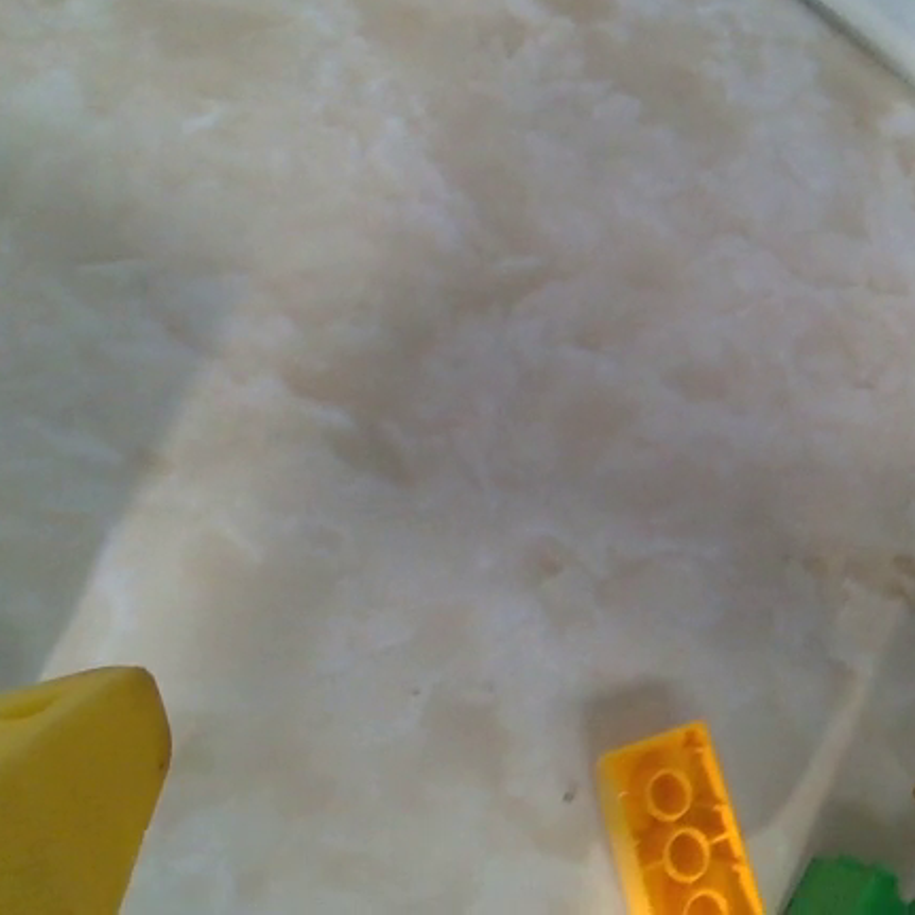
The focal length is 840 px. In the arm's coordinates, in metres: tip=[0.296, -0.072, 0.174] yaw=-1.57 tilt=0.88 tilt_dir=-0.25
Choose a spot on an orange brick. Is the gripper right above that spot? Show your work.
Orange brick: at (684, 831)
Spot straight below the gripper: (415, 736)
Gap right in the picture ≈ 0.073 m
Gap up in the picture ≈ -0.023 m
Picture right, in the arm's axes = (cos(yaw), sin(yaw)) = (cos(-1.57), sin(-1.57)) = (0.001, -1.000)
Picture up, in the arm's axes = (-sin(yaw), cos(yaw)) = (1.000, 0.001)
Move = gap right × picture right + gap up × picture up = 0.073 × (0.001, -1.000) + (-0.023) × (1.000, 0.001) = (-0.023, -0.073) m
Goal = tip + move = (0.296, -0.072) + (-0.023, -0.073) = (0.273, -0.145) m
Distance to move = √((-0.023)² + (-0.073)²) = 0.077 m
Lined up (within 0.02 m)? 0.077 ≥ 0.02, so no
